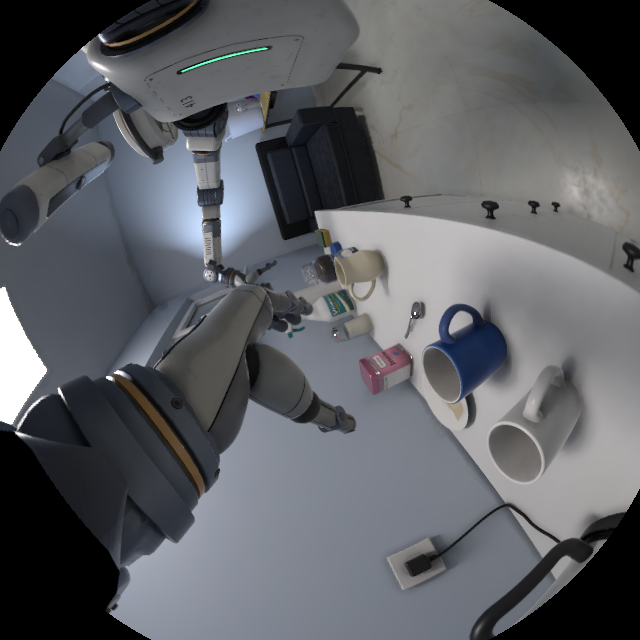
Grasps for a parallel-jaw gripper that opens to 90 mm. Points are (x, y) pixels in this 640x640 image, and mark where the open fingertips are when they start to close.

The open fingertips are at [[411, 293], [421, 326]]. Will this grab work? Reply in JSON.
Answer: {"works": true}

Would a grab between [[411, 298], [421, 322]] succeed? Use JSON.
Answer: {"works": true}

